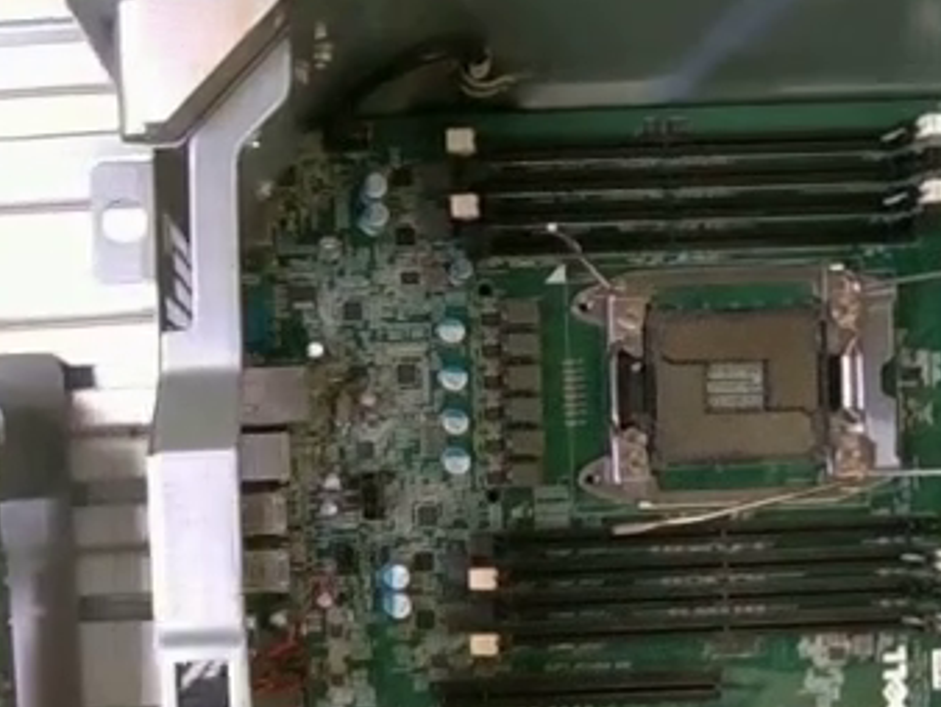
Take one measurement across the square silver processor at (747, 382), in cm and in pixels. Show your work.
Real span ≈ 7.9 cm
Opposite edges: (612, 389), (865, 377)
Span in the image = √((865 − 612)² + (389 − 377)²) = 253 px
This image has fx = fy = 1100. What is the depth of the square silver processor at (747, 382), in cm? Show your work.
Depth = focal length × real span / span in the image = 1100 × 7.9 / 253 = 34.3 cm
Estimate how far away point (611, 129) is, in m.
0.350
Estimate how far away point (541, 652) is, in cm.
35.4
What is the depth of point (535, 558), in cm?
35.0
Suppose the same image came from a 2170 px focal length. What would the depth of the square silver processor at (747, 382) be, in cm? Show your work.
Depth = focal length × real span / span in the image = 2170 × 7.9 / 253 = 67.8 cm
